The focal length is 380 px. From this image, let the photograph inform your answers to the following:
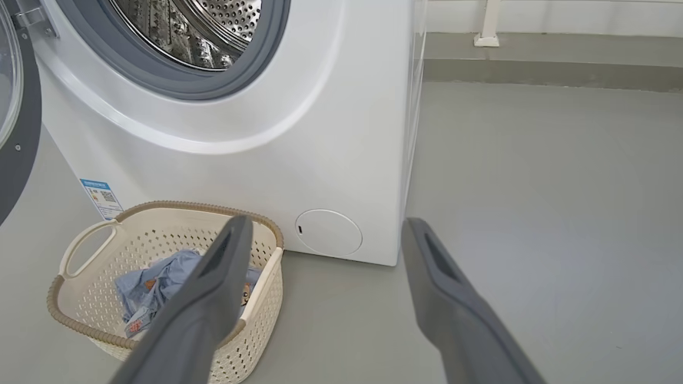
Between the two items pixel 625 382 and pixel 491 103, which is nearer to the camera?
pixel 625 382

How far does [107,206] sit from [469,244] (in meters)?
0.64

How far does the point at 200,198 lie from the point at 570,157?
2.437 feet

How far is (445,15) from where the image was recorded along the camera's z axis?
1173 millimetres

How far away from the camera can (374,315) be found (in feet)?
1.83

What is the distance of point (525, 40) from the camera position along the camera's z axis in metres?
1.17

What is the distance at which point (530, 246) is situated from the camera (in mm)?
639

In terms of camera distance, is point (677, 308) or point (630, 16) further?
point (630, 16)

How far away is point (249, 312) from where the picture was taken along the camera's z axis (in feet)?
1.30

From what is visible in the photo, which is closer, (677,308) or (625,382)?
(625,382)

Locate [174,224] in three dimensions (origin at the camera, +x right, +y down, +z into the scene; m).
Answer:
(-0.263, 0.053, 0.587)

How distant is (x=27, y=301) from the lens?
60.0cm

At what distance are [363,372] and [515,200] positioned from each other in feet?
1.41

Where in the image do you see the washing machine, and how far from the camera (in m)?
(323, 144), 0.466 m

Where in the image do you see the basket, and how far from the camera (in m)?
(92, 288), 0.508 m

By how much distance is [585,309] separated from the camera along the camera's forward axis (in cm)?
54.8

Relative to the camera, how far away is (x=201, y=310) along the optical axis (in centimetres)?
7.0

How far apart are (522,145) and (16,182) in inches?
35.95

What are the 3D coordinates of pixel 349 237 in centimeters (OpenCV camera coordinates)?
(1.2, 6.8, 57.1)

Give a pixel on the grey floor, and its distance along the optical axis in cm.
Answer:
[591, 236], 65.1 cm
